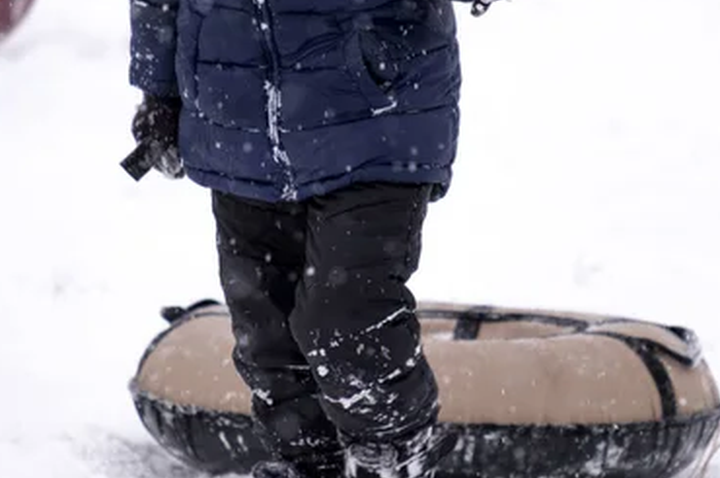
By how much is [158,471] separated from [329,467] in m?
2.53

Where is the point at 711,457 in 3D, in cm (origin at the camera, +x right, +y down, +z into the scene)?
(105, 65, 887)

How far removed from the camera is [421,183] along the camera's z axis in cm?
601

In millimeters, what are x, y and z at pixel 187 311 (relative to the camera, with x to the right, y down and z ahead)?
(-552, 234, 9527)

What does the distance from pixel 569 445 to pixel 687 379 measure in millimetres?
598

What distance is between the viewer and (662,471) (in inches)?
332

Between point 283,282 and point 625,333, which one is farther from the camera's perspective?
point 625,333

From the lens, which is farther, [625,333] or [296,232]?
[625,333]

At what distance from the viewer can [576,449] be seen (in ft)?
26.7

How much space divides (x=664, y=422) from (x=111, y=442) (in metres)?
1.93

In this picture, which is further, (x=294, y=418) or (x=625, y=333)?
(x=625, y=333)

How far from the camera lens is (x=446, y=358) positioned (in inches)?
330

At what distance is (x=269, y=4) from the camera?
19.3ft

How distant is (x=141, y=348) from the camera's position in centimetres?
1142

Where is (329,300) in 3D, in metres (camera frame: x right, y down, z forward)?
(-0.06, 0.12, 5.89)

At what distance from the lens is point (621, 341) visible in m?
8.73

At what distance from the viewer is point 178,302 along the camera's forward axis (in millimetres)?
12640

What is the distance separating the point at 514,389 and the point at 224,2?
2478 mm

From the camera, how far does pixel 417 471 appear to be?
614 centimetres

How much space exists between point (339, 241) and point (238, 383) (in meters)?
2.70

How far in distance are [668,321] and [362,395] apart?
6263 mm
